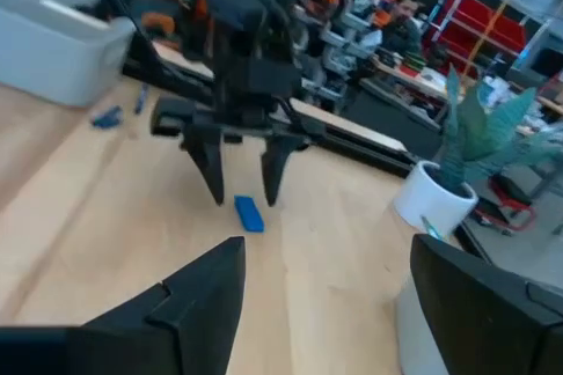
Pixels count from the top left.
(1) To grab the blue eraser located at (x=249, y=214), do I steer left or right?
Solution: Left.
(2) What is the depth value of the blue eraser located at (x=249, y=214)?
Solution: 397mm.
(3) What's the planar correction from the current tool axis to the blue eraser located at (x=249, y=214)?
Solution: Left 56mm, then down 112mm.
